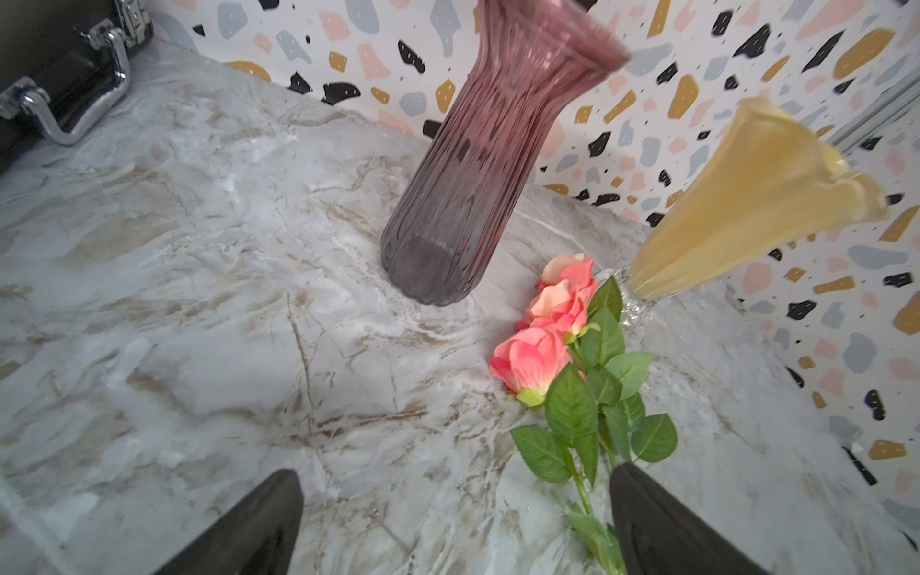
the purple vase less than 16 inches from the end effector fingertips
(Y/N) Y
